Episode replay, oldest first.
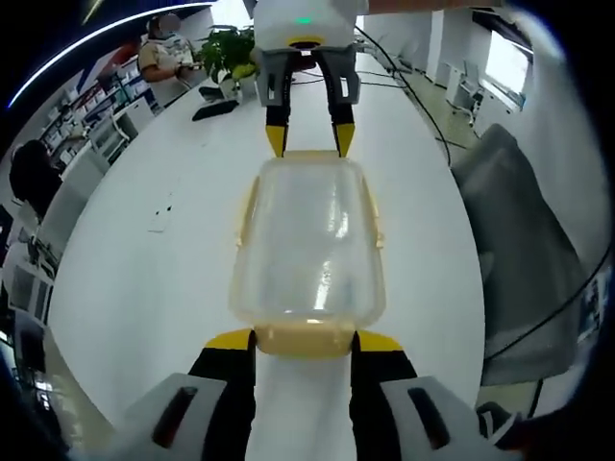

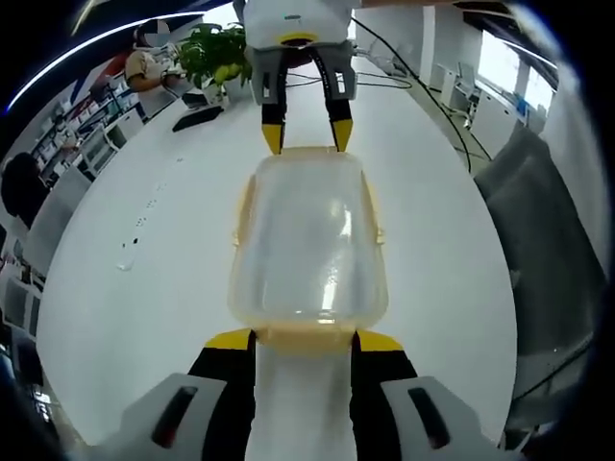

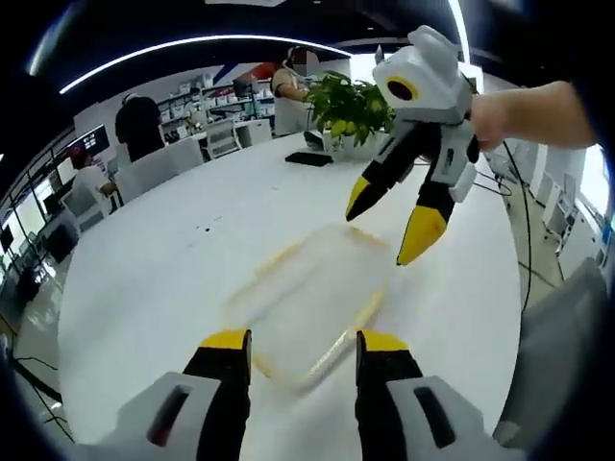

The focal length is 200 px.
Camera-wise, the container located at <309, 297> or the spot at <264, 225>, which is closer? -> the container located at <309, 297>
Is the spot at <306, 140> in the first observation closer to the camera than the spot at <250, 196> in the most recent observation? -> yep
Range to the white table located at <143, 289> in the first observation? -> 0.262 m
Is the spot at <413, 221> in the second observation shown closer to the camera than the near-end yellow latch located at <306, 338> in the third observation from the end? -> nope
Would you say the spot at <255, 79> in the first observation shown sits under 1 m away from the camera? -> yep
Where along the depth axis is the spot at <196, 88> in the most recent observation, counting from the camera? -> 3.492 m
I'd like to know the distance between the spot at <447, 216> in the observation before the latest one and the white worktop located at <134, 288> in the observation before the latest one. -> 0.452 m
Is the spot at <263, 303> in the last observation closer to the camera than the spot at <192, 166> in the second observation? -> yep
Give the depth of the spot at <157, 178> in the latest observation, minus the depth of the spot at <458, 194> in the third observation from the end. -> 0.425 m
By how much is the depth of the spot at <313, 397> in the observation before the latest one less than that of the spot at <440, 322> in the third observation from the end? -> 0.069 m
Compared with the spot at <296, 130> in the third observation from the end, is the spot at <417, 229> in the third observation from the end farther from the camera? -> nope
